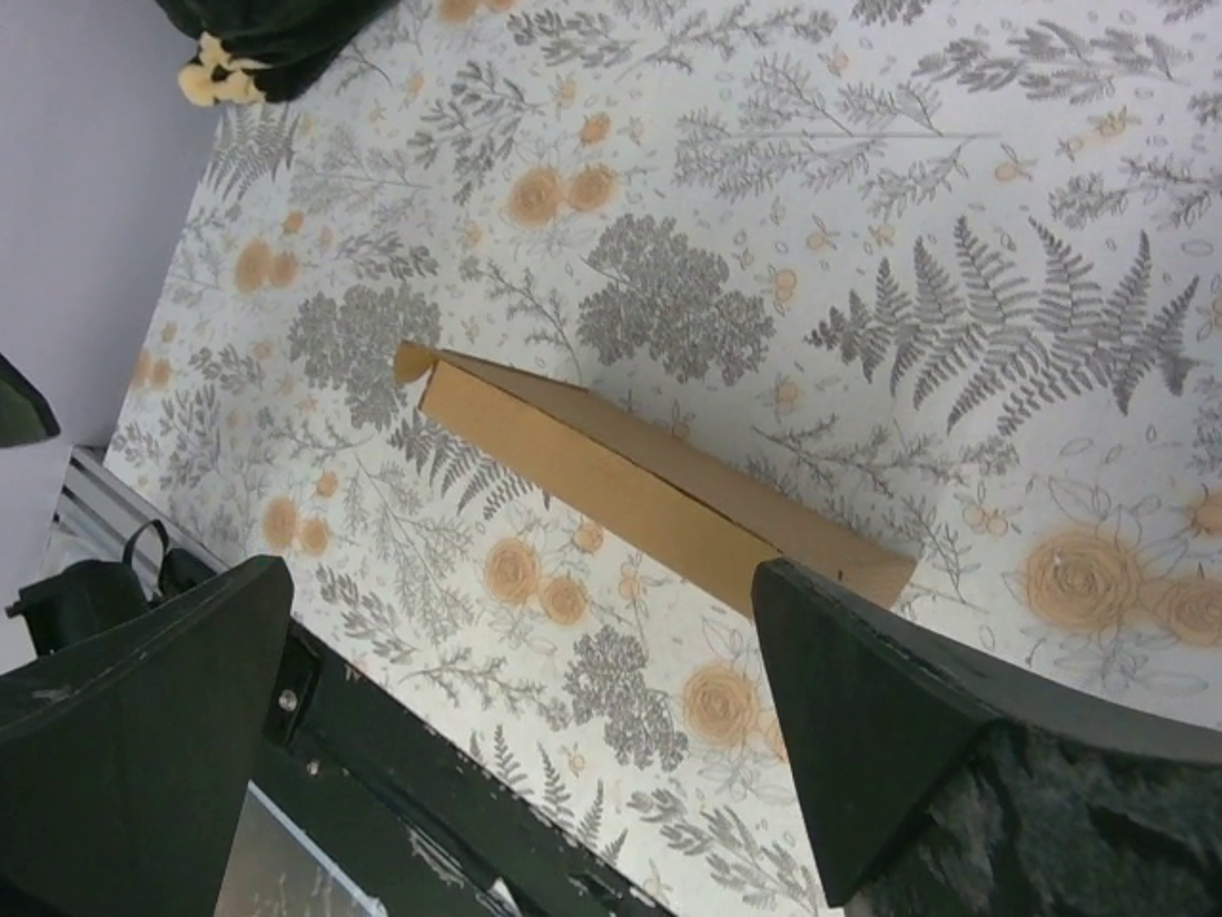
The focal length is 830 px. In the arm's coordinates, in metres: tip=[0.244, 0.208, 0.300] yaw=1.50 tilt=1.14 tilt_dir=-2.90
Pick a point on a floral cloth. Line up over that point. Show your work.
Floral cloth: pixel (902, 237)
Where the gripper would land: (874, 592)
Gap right in the image ≈ 0.026 m
Gap up in the image ≈ 0.171 m
Image right, in the arm's axes = (cos(yaw), sin(yaw)) = (cos(1.50), sin(1.50)) = (0.071, 0.997)
Image up, in the arm's axes = (-sin(yaw), cos(yaw)) = (-0.997, 0.071)
Move = gap right * image right + gap up * image up = 0.026 * (0.071, 0.997) + 0.171 * (-0.997, 0.071) = (-0.169, 0.038) m
Target = tip + move = (0.244, 0.208) + (-0.169, 0.038) = (0.075, 0.246) m
Length of the move = sqrt((-0.169)^2 + 0.038^2) = 0.173 m
Lined up before the move (within 0.02 m)? 0.173 >= 0.02, so no
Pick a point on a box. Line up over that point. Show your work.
Box: pixel (661, 491)
Where the gripper would land: (874, 592)
Gap right in the image ≈ -0.044 m
Gap up in the image ≈ 0.036 m
Image right, in the arm's axes = (cos(yaw), sin(yaw)) = (cos(1.50), sin(1.50)) = (0.071, 0.997)
Image up, in the arm's axes = (-sin(yaw), cos(yaw)) = (-0.997, 0.071)
Move = gap right * image right + gap up * image up = -0.044 * (0.071, 0.997) + 0.036 * (-0.997, 0.071) = (-0.039, -0.041) m
Target = tip + move = (0.244, 0.208) + (-0.039, -0.041) = (0.205, 0.167) m
Length of the move = sqrt((-0.039)^2 + (-0.041)^2) = 0.057 m
Lined up before the move (within 0.02 m)? 0.057 >= 0.02, so no
